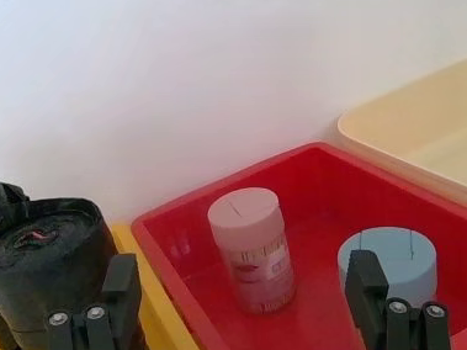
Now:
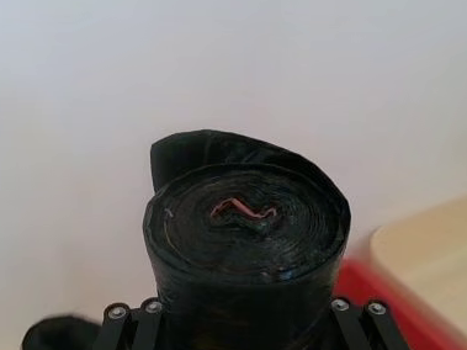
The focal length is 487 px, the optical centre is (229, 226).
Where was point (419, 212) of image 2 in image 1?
[394, 92]
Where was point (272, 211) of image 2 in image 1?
moved
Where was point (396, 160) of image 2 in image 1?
[349, 30]
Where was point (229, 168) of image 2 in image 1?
moved
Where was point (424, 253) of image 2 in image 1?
[409, 137]
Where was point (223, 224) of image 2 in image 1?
moved
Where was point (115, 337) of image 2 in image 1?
on the gripper
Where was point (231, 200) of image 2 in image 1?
moved
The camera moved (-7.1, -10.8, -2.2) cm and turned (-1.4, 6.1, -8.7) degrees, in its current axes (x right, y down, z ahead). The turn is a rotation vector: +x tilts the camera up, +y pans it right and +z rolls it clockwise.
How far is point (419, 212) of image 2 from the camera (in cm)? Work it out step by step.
Same point in image 1: (394, 92)
Lens distortion: small
Corrected for the turn = (394, 92) rotated by (1.4, -6.1, 8.7) degrees = (358, 106)
Parallax in y = 106 - 212 = -106 px
Pixels from centre = 106 - 226 = -120 px
Depth = (focal length × move down - pixels from centre × move ahead) / parallax = (487 × (-10.8) - (-120) × (-2.2)) / (-106) = (-5259.6 - 264) / (-106) = -5523.6 / (-106) = 52.1 cm
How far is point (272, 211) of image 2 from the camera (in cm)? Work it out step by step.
Same point in image 1: it moved, so can't triangulate
Estimated depth ≈ 13.3 cm
